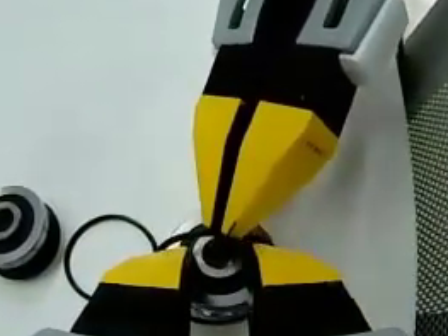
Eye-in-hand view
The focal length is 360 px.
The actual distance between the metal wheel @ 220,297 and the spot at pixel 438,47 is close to 20.9 cm.
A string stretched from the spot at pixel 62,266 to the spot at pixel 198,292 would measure 6.7 cm.
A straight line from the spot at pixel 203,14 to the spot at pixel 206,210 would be 19.6 cm long.
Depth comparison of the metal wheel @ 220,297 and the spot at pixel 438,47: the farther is the spot at pixel 438,47.
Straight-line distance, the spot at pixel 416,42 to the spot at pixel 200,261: 21.2 cm.
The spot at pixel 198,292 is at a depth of 12.8 cm.
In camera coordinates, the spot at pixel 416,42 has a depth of 22.2 cm.
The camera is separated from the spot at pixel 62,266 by 14.9 cm.
